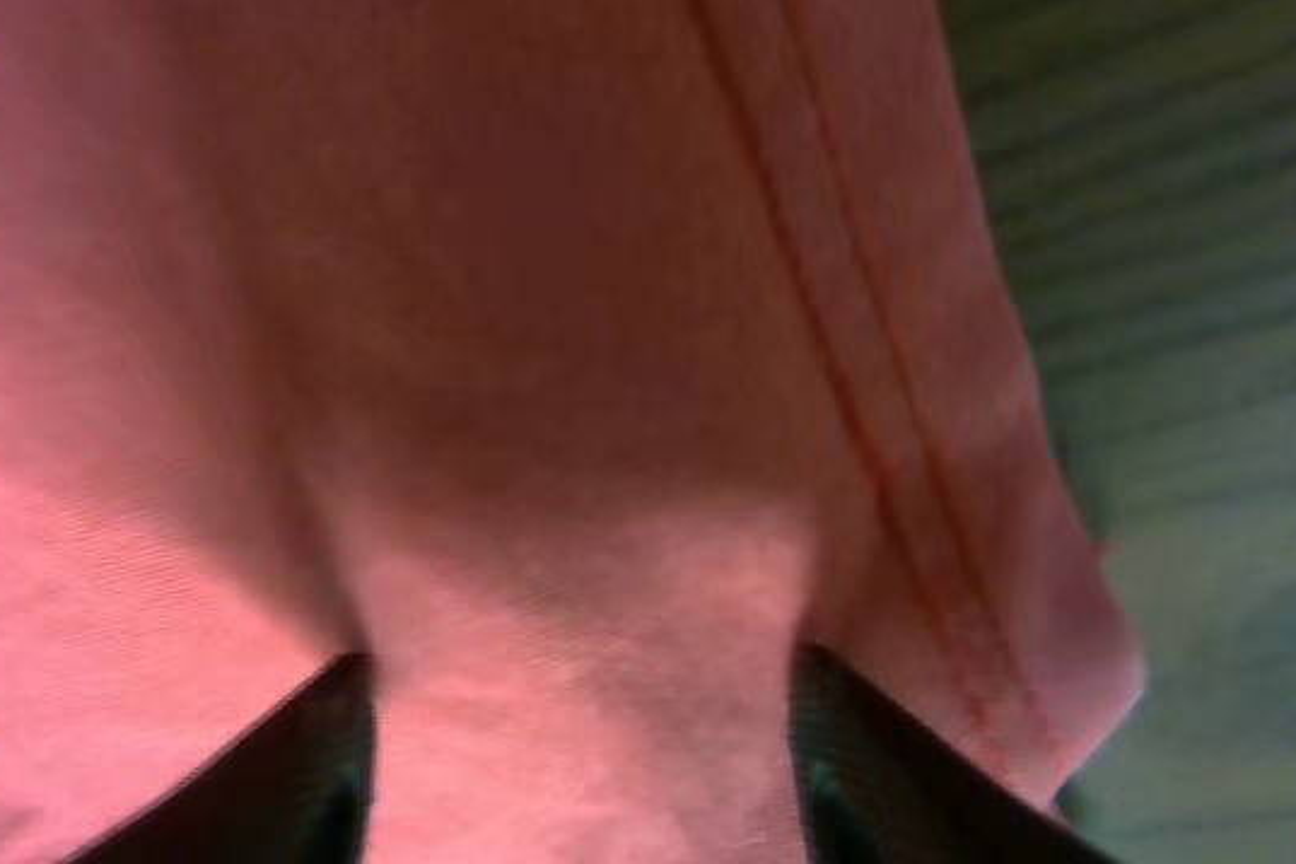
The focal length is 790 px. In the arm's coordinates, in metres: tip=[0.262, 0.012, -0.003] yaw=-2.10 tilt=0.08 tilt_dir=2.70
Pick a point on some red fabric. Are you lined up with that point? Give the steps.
Red fabric: at (425, 329)
Spot straight below the gripper: (575, 666)
Offset right in the picture ≈ -0.015 m
Offset up in the picture ≈ 0.047 m
Picture right, in the arm's axes = (cos(yaw), sin(yaw)) = (cos(-2.10), sin(-2.10)) = (-0.505, -0.863)
Picture up, in the arm's axes = (-sin(yaw), cos(yaw)) = (0.863, -0.505)
Move = offset right × picture right + offset up × picture up = -0.015 × (-0.505, -0.863) + 0.047 × (0.863, -0.505) = (0.048, -0.011) m
Target = tip + move = (0.262, 0.012) + (0.048, -0.011) = (0.310, 0.001) m
Distance to move = √(0.048² + (-0.011)²) = 0.049 m
Lined up (within 0.02 m)? 0.049 ≥ 0.02, so no
